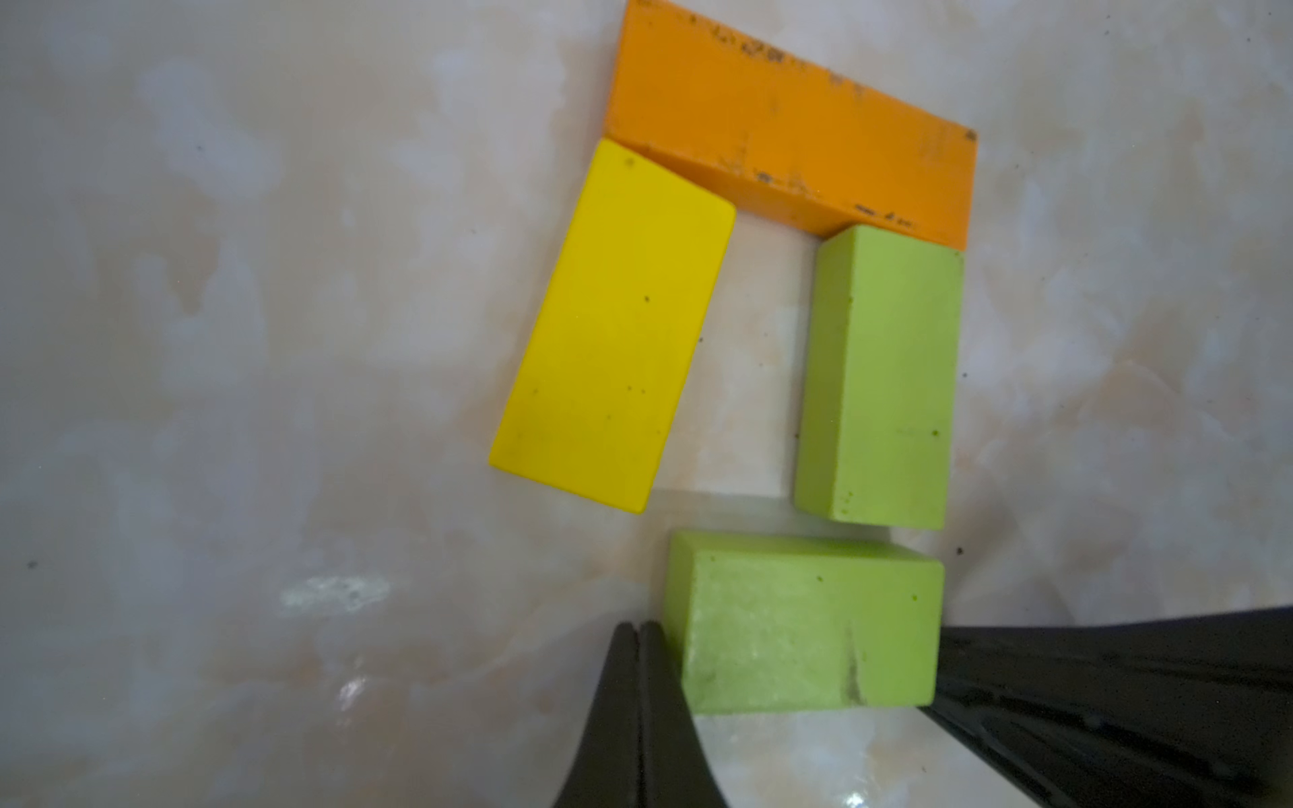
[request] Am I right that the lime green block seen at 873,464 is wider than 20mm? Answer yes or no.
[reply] yes
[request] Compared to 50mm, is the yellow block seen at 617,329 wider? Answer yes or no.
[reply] no
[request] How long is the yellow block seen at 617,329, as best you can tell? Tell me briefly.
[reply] It's 59mm long.
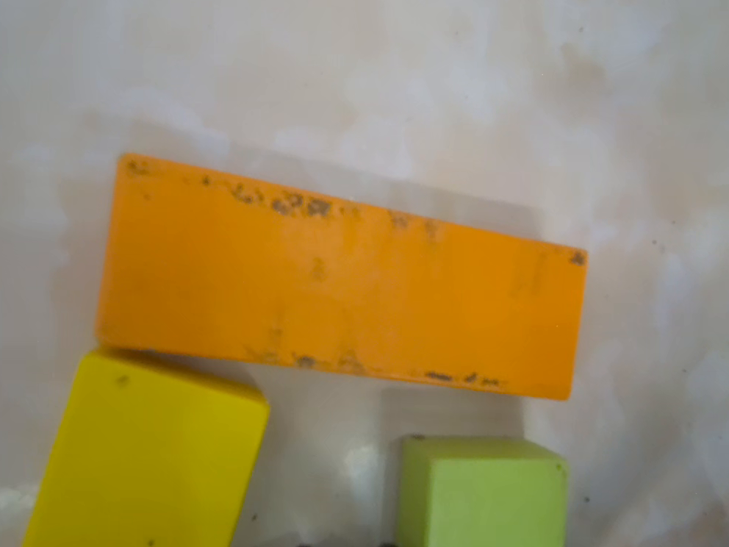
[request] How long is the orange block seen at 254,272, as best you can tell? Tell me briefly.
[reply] It's 85mm long.
